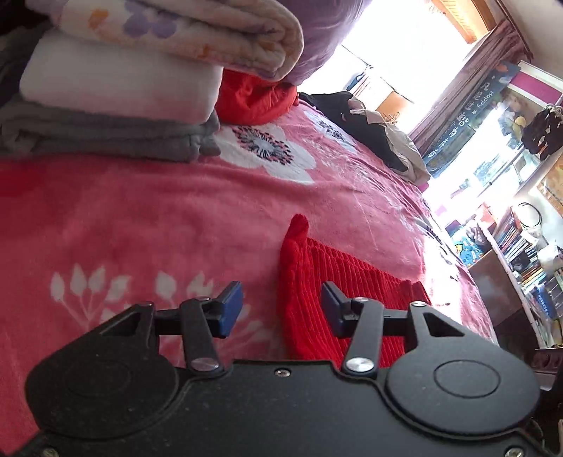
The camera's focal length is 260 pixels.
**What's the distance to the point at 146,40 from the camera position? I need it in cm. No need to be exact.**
13

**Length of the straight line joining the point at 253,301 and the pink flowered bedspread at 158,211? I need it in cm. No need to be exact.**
11

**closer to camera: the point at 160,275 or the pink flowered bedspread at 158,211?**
point at 160,275

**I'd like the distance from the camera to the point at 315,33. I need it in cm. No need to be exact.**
34

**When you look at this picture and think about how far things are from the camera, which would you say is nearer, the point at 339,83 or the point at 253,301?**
point at 253,301

